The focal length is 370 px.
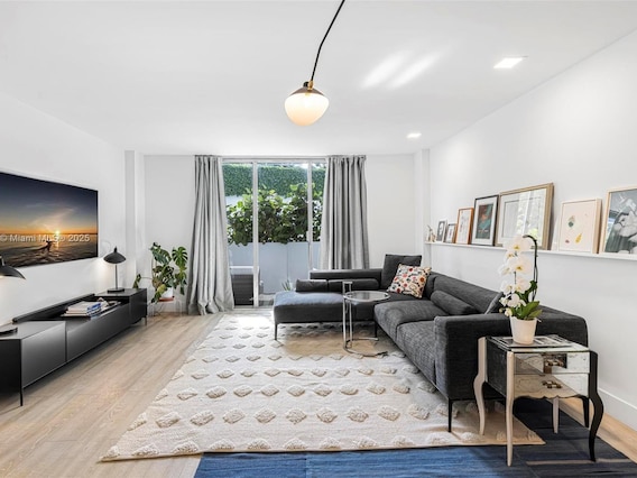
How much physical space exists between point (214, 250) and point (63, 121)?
2.72 metres

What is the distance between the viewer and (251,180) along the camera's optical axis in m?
6.30

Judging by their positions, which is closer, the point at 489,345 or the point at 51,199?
the point at 489,345

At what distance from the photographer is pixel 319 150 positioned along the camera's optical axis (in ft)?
19.1

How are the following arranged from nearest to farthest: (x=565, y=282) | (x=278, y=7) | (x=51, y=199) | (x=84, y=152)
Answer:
(x=278, y=7) < (x=565, y=282) < (x=51, y=199) < (x=84, y=152)

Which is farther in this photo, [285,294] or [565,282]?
[285,294]

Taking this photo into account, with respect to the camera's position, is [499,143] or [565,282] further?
[499,143]

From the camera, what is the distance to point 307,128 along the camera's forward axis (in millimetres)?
4557

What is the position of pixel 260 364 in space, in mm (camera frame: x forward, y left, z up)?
(3657, 573, -1233)

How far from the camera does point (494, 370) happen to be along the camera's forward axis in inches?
89.8

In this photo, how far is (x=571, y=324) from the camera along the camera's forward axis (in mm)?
2458

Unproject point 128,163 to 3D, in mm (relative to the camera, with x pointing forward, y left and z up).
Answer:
(5534, 2877, 1143)

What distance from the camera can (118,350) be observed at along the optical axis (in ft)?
13.4

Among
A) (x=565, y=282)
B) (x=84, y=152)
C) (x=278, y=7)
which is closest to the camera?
(x=278, y=7)

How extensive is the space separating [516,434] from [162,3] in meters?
3.31

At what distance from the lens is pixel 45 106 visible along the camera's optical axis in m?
3.53

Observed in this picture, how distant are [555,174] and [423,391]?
2083 mm

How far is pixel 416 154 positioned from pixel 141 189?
449 cm

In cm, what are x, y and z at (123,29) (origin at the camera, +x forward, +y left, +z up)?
(223, 119, 127)

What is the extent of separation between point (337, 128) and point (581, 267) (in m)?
2.90

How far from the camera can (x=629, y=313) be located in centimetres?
248

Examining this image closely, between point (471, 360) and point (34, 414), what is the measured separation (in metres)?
3.12

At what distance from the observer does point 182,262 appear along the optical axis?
5.80m
